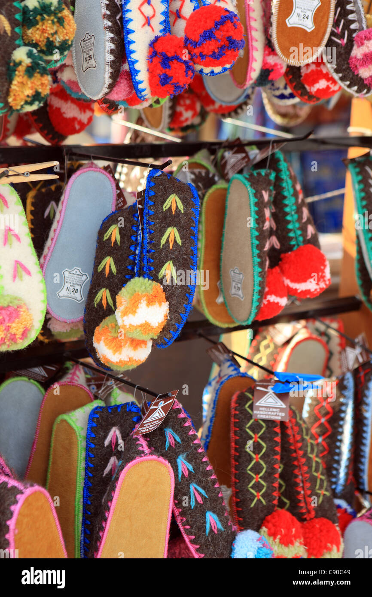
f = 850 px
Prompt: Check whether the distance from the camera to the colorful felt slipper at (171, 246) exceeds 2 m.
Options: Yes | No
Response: No

